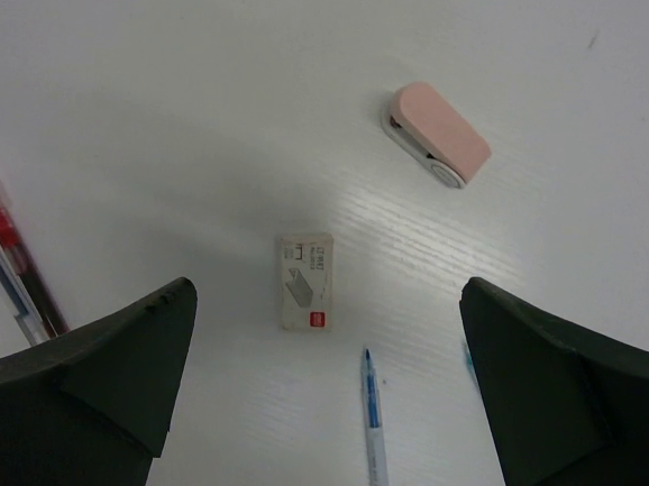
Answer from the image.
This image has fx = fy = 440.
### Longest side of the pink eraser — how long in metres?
Best guess, 0.06m.

